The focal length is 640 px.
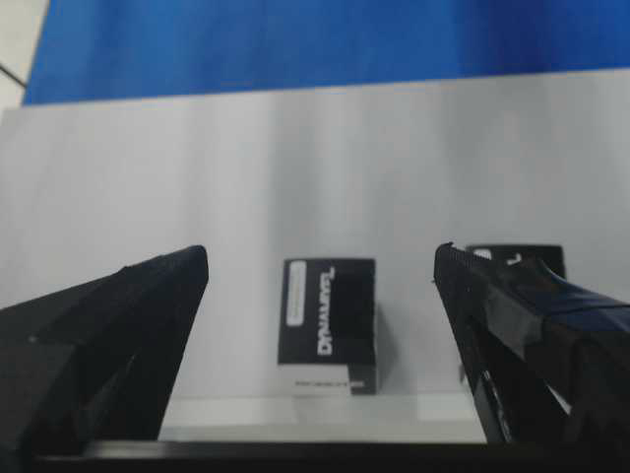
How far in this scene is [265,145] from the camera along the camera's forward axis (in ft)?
1.44

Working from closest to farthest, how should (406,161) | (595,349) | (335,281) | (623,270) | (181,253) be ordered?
(595,349), (181,253), (335,281), (623,270), (406,161)

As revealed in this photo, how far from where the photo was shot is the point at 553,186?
401 mm

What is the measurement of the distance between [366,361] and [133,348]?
0.20 meters

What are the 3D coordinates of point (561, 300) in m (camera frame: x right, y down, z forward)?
(0.042, 0.009, 0.107)

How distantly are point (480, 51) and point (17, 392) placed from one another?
0.55 meters

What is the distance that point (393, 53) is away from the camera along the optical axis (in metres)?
0.57

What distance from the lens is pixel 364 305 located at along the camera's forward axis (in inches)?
12.46

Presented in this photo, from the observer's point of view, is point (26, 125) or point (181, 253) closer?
point (181, 253)

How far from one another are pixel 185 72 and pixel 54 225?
0.708 ft

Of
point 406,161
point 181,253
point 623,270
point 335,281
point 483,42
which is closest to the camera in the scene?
point 181,253

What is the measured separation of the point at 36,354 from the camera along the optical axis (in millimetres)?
84

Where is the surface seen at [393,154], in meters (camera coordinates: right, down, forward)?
(0.054, -0.060, 0.424)

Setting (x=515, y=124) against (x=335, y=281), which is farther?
(x=515, y=124)

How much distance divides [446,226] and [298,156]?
0.11 m

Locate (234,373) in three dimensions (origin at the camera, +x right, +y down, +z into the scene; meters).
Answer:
(-0.043, 0.073, 0.362)

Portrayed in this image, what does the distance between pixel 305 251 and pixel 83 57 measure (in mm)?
341

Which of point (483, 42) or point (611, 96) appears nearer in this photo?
point (611, 96)

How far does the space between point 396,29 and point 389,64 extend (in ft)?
0.14

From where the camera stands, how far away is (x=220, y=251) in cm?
40.3

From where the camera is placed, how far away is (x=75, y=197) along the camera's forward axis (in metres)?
0.43

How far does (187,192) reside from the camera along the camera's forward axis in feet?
1.40

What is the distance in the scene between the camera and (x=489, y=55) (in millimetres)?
554
